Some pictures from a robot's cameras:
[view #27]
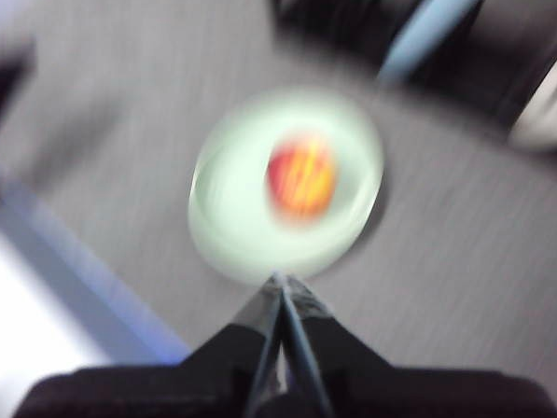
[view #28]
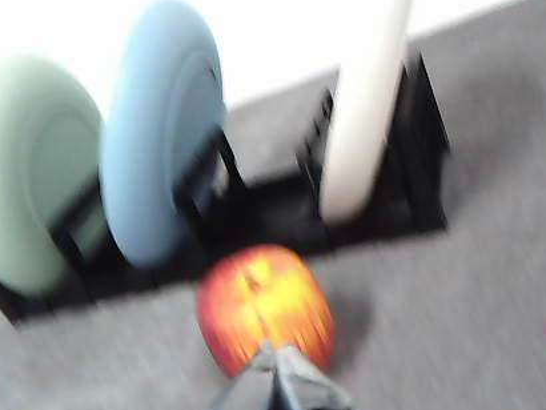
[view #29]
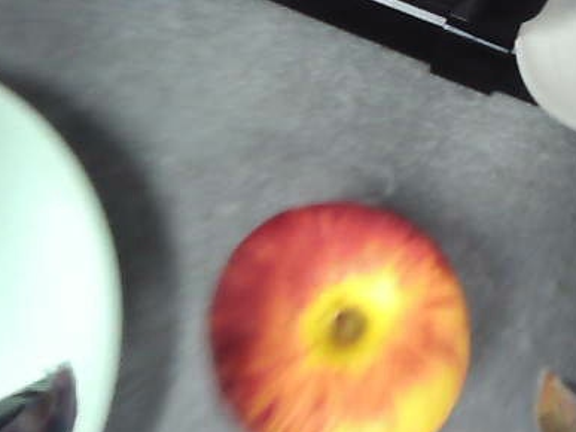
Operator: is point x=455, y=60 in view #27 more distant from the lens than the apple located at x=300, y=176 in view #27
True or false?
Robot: true
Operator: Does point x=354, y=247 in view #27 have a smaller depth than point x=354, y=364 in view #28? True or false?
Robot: false
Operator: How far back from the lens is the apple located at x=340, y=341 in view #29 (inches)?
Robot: 6.3 in
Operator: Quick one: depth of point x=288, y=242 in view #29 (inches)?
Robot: 6.5 in
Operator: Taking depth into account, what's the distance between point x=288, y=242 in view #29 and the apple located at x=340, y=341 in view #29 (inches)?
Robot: 1.1 in
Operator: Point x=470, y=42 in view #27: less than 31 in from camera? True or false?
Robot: true
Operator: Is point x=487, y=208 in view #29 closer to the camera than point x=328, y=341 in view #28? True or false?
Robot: true
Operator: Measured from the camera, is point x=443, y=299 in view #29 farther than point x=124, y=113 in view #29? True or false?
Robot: false
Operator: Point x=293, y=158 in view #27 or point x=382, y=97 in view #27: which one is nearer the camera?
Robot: point x=293, y=158 in view #27
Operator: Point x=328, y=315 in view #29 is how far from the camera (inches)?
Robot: 6.4 in
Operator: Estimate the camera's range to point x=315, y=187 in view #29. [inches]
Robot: 9.3 in
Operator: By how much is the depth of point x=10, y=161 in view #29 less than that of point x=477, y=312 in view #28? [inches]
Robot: 3.2 in
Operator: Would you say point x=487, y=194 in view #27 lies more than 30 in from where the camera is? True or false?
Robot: false
